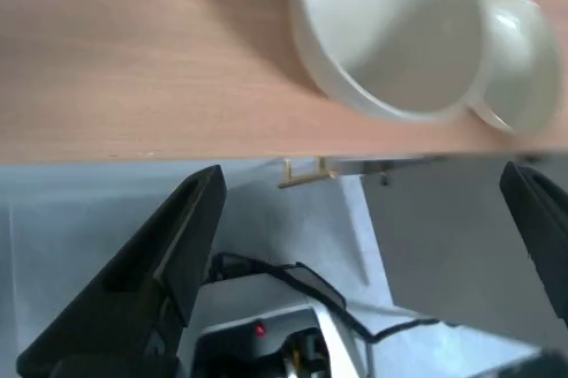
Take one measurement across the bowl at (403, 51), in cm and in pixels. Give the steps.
Real span ≈ 12.6 cm
Edge pixels: (297, 51), (483, 51)
Apparent span = 483 - 297 = 186 px
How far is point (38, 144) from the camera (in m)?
0.174
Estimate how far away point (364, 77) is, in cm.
27.6
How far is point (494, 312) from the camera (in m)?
0.749
